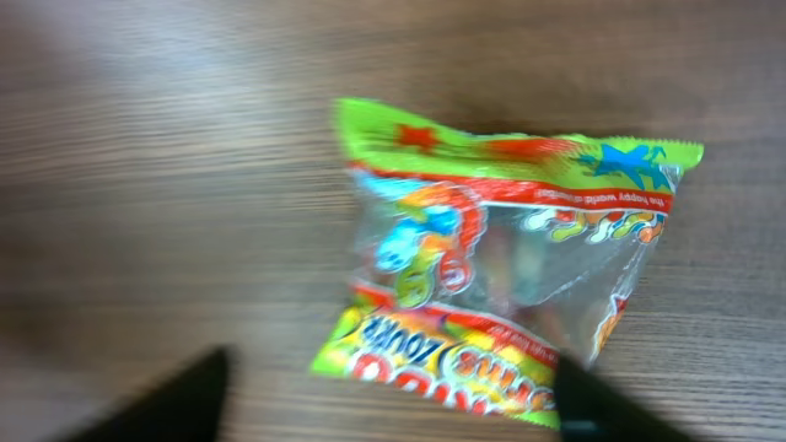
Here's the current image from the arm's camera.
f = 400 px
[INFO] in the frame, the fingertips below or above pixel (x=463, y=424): above
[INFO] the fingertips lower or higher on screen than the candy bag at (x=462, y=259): lower
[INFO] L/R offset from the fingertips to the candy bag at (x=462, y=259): 3.1 centimeters right
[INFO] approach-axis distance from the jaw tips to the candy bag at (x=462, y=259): 7.8 centimeters
